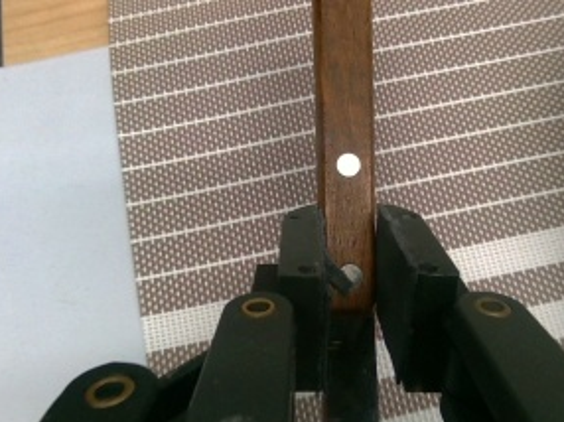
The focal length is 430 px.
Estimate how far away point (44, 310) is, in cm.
13.9
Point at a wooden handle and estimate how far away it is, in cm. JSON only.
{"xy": [350, 235], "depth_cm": 9.3}
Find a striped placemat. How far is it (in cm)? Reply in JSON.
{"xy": [509, 156], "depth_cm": 14.4}
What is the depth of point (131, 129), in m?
0.15
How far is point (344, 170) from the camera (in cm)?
9.5
